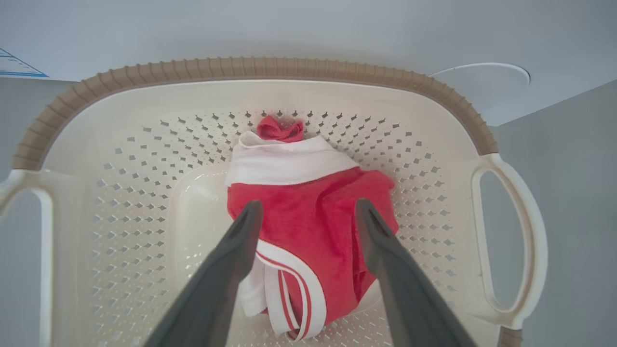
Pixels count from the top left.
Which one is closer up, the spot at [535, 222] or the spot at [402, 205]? the spot at [535, 222]
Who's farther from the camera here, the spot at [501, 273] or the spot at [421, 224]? the spot at [501, 273]
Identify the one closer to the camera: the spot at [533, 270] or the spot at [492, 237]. the spot at [533, 270]
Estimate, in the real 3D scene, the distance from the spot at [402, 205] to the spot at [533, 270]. 9.7 centimeters
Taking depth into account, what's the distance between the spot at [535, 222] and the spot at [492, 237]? 30.4 centimeters
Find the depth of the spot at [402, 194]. 19.7 centimeters
